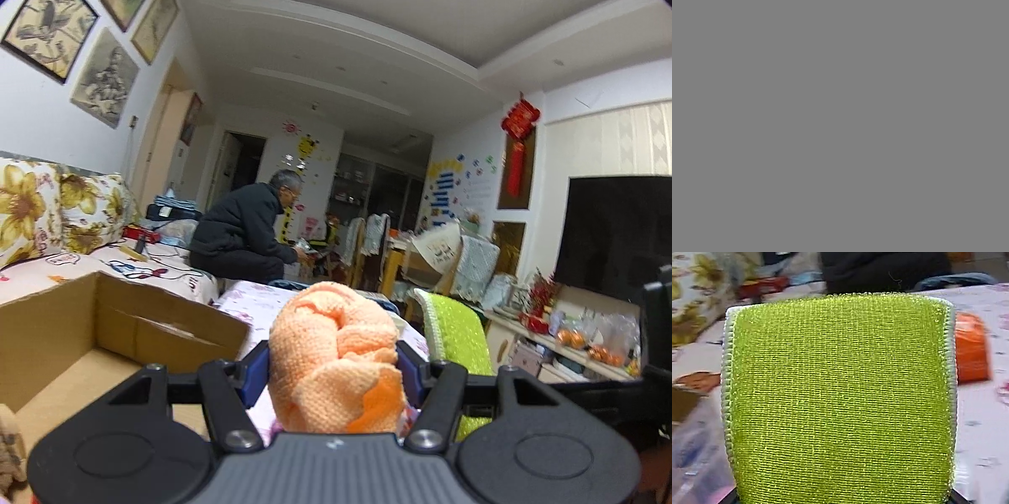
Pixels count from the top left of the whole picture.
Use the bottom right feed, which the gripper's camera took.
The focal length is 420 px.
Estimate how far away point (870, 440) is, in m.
0.115
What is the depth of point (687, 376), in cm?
100.6
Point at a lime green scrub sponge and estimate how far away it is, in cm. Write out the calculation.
Position in the image: (838, 445)
Opposite edges: (727, 455), (954, 449)
Span in pixels = sqrt((954 - 727)^2 + (455 - 449)^2) = 227 px
Actual span: about 6.6 cm
Distance = focal length * actual span / span in pixels = 420 * 6.6 / 227 = 12.2 cm
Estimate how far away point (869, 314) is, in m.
0.118
